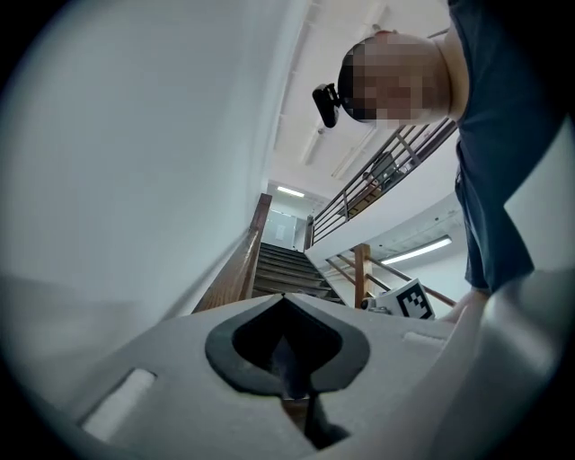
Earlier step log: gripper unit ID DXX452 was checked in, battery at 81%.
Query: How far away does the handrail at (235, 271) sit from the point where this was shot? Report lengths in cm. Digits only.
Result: 38
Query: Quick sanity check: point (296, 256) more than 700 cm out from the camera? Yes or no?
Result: no
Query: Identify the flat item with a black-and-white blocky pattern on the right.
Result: It is a square marker, like a printed fiducial tag.
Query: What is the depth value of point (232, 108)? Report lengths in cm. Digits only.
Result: 20
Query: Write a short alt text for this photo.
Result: A fisheye view past a gripper shows a person leaning in beside a staircase.
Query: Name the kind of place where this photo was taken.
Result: An indoor stairwell
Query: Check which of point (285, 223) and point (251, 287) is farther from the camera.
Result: point (285, 223)
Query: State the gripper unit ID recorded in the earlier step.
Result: DXX452
